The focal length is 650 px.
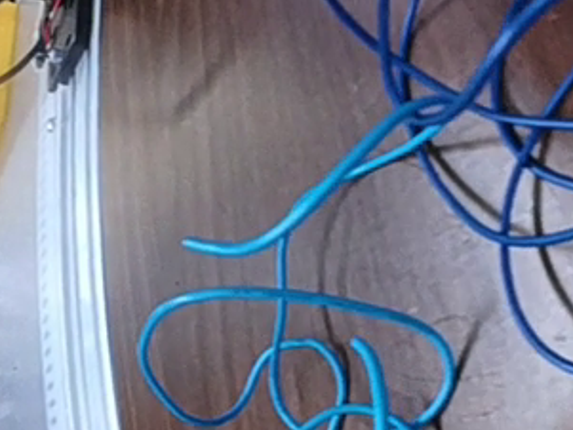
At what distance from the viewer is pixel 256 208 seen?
0.638 ft

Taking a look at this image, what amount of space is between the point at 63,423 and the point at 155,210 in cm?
17.1

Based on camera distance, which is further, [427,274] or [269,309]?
[269,309]

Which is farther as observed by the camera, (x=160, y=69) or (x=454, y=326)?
(x=160, y=69)

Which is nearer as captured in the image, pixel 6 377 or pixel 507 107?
pixel 507 107

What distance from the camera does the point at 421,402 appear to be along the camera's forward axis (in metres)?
0.132

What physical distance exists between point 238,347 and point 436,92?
0.104m

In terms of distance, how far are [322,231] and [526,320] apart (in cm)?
7.1

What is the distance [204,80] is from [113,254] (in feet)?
0.359

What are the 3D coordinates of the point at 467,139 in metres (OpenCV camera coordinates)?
(0.037, -0.015, 0.128)

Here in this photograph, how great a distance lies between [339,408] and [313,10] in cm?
10.8

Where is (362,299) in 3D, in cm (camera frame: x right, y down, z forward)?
(1.8, 2.0, 15.1)

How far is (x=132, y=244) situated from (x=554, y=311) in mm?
206

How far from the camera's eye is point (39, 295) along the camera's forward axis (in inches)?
16.25

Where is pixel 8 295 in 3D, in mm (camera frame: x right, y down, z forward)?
(-242, 71, 525)

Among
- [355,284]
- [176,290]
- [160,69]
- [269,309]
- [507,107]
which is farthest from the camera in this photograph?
[160,69]

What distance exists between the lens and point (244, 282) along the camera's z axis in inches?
7.71

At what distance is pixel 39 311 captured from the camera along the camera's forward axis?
1.373 ft

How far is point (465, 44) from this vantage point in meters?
0.130

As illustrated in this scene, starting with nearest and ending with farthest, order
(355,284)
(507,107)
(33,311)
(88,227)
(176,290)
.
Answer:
(507,107), (355,284), (176,290), (88,227), (33,311)

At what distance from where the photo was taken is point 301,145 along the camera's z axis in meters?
0.177

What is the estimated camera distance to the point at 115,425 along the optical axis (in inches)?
11.25

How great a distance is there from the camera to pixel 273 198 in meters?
0.186
